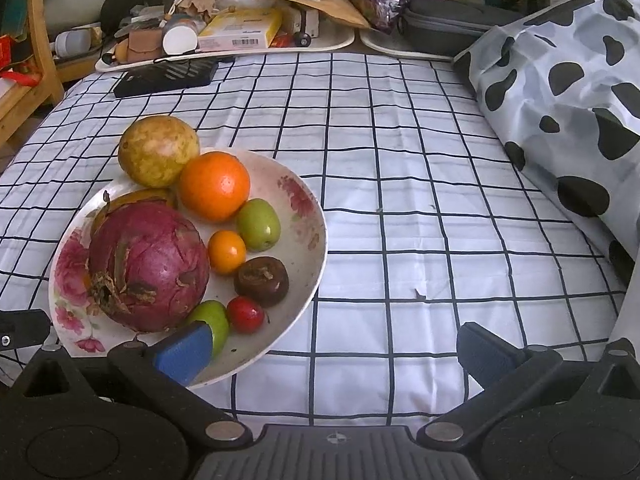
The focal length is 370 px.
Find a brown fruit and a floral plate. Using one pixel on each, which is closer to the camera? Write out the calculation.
Brown fruit: pixel (261, 280), depth ≈ 21.6 cm
Floral plate: pixel (311, 246), depth ≈ 23.9 cm
Comparison: 21.6 < 23.9
Closer to the camera: brown fruit
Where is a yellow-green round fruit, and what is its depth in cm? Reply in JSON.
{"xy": [159, 150], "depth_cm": 23.5}
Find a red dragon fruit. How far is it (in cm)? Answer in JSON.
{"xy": [149, 266], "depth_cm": 16.9}
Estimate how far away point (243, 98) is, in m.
0.404
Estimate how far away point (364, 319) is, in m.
0.230
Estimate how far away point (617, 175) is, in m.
0.236
